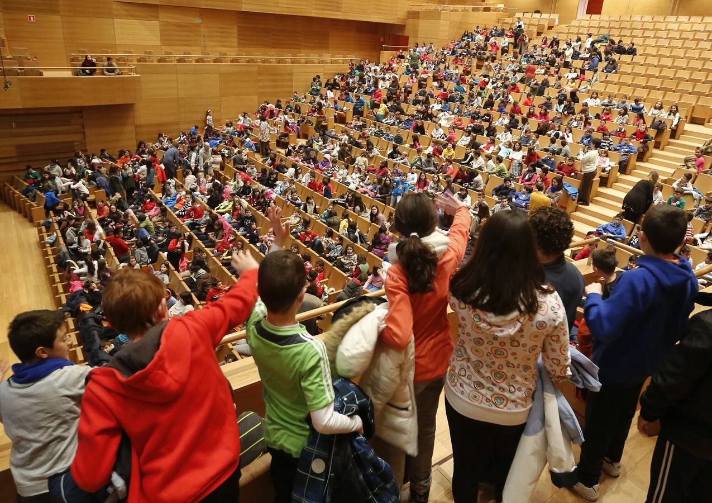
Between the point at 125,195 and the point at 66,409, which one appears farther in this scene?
the point at 125,195

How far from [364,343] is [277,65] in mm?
15353

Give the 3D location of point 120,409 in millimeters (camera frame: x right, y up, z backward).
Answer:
(-536, -359, -1138)

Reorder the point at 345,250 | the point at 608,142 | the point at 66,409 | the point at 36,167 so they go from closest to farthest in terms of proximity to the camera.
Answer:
the point at 66,409, the point at 345,250, the point at 608,142, the point at 36,167

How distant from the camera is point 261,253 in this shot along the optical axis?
265 inches

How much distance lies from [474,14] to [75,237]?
1671cm

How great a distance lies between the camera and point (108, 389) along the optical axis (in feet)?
3.73

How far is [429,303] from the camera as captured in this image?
5.08ft

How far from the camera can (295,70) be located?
15.8 meters

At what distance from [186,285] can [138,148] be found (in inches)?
271

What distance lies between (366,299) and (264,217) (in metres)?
7.20

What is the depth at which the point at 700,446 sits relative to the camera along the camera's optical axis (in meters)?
1.50

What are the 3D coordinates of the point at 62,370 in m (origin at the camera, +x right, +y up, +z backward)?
(-0.75, -0.30, -1.28)

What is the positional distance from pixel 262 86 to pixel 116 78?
185 inches

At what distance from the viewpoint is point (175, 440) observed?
1202 millimetres

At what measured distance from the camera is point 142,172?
10.5 metres

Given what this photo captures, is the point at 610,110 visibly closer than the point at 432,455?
No

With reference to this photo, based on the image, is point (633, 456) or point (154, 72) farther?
point (154, 72)

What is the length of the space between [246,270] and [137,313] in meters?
0.37

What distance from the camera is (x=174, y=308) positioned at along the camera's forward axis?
5316 millimetres

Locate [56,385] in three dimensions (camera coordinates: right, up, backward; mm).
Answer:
(-750, -336, -1253)

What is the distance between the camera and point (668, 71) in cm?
1152

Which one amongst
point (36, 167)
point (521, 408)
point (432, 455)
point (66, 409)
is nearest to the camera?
point (66, 409)
